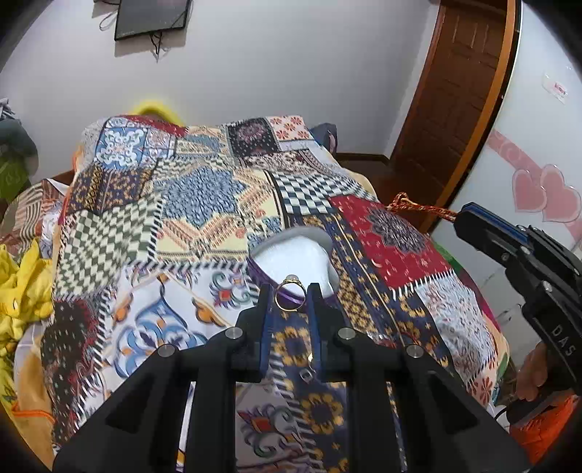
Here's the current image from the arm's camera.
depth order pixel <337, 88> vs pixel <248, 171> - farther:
pixel <337, 88>
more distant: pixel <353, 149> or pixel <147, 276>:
pixel <353, 149>
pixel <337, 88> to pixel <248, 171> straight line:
55.4 inches
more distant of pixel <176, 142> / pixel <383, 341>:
pixel <176, 142>
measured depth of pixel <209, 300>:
8.1 inches
